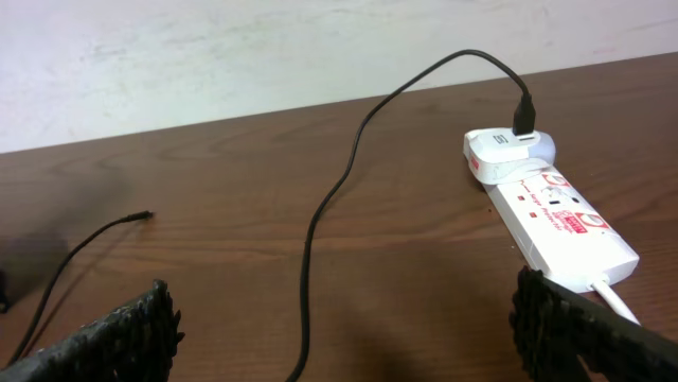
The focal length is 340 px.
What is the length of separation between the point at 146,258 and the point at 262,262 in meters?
0.129

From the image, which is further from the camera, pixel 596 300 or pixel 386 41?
pixel 386 41

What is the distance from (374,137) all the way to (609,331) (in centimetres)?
42.4

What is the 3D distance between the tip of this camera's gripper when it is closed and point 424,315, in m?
0.177

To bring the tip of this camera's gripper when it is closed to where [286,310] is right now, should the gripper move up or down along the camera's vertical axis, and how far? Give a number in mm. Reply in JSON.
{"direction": "down", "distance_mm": 61}

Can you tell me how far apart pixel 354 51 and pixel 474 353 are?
18.33 inches

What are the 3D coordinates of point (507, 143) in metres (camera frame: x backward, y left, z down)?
(-0.307, -0.154, -0.041)

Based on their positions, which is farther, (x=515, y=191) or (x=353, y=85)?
(x=353, y=85)

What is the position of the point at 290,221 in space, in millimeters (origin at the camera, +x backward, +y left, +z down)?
(-361, 47, 33)

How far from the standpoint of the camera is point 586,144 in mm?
383

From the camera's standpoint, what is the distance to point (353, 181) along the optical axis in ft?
1.305

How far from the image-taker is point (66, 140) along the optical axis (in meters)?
0.647

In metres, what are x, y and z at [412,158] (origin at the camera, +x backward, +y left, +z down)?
(-0.416, -0.093, -0.037)

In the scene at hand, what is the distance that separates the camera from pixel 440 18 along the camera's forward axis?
1.705ft

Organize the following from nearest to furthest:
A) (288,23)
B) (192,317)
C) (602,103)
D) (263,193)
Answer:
(192,317) < (263,193) < (602,103) < (288,23)

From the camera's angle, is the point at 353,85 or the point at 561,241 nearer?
the point at 561,241

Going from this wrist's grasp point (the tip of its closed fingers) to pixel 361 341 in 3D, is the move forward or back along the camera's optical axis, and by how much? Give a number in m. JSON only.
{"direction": "forward", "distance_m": 0.147}

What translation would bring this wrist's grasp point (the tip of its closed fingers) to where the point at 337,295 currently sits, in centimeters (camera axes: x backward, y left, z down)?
(-18.1, -0.2, 5.0)

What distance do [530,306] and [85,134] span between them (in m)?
0.767

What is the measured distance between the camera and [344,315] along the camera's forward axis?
260 millimetres

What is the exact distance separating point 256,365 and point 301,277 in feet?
0.258

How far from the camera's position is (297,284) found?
0.291 metres

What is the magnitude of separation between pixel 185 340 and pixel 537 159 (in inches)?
12.95

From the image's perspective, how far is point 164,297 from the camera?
9.2 centimetres

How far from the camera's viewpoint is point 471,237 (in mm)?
302

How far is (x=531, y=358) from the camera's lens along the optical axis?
0.089 meters

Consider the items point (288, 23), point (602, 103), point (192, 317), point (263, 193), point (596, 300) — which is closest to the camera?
point (596, 300)
